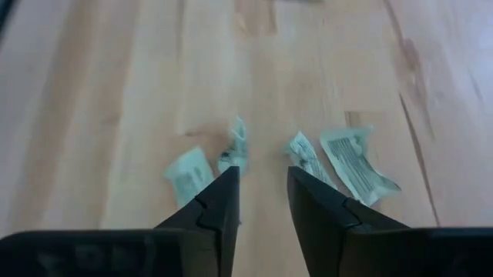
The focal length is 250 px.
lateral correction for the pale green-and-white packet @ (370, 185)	7.0 centimeters to the right
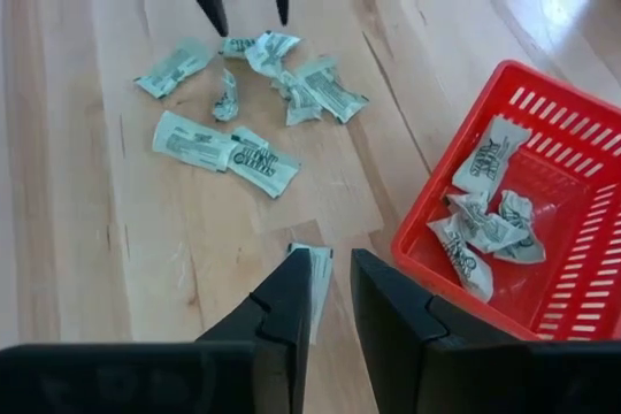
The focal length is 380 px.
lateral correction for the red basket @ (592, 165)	18.3 centimeters to the right
